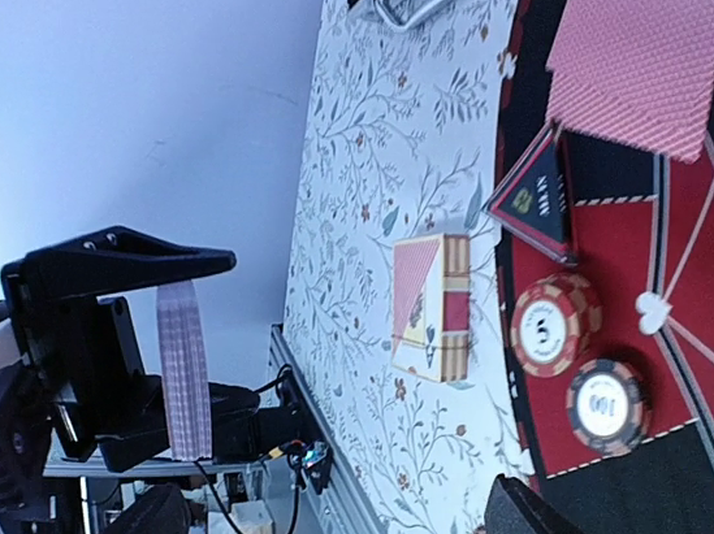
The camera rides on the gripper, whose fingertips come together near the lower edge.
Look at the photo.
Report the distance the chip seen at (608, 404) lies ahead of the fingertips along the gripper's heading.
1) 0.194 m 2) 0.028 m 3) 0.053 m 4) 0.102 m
3)
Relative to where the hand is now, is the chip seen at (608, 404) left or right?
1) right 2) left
1)
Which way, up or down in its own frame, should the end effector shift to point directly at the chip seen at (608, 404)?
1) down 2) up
1)
